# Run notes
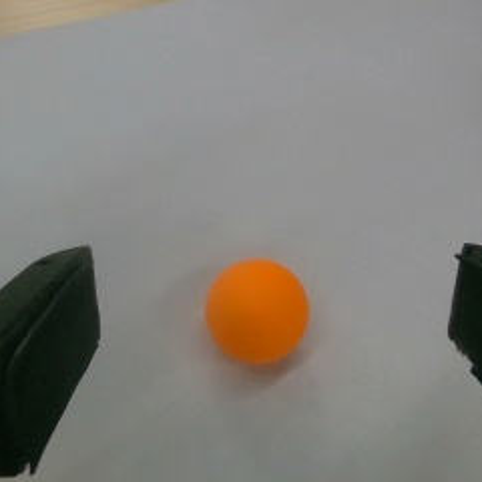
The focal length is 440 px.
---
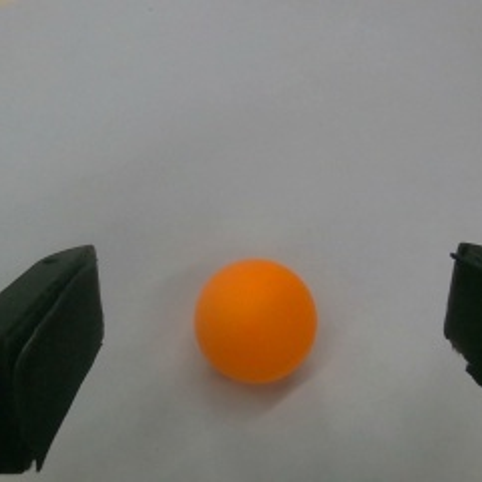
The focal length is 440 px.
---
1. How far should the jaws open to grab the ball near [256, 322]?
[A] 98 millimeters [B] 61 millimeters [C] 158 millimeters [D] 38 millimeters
[D]
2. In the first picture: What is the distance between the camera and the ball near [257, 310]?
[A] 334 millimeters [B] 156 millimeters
[B]
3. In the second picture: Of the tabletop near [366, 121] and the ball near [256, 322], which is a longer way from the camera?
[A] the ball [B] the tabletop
[B]
